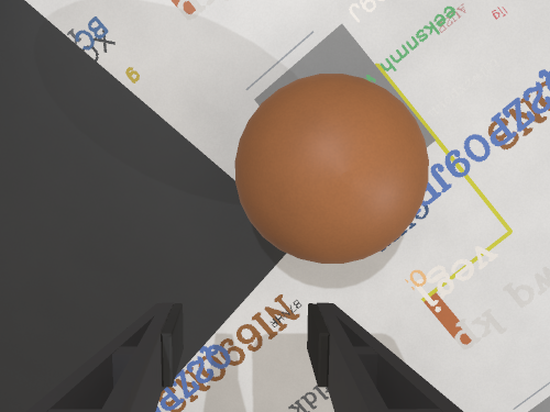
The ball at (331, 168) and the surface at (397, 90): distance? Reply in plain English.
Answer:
Straight-line distance, the ball at (331, 168) to the surface at (397, 90): 0.081 metres.
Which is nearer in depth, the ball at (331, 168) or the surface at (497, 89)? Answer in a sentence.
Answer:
Checking the ball at (331, 168) against the surface at (497, 89), the one with less depth is the ball at (331, 168).
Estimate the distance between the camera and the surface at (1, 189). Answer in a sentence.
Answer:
From where the picture was taken, the surface at (1, 189) is about 0.184 metres away.
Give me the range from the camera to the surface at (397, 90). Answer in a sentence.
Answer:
From the lens, the surface at (397, 90) is about 0.185 metres away.
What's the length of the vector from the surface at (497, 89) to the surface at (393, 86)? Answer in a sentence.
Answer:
The distance separating the surface at (497, 89) and the surface at (393, 86) is roughly 0.044 metres.
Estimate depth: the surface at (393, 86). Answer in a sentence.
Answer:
The image puts the surface at (393, 86) at a depth of 0.185 metres.
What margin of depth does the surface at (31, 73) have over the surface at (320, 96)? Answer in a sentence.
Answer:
The camera's distance to the surface at (31, 73) is greater than its distance to the surface at (320, 96) by 0.047 metres.
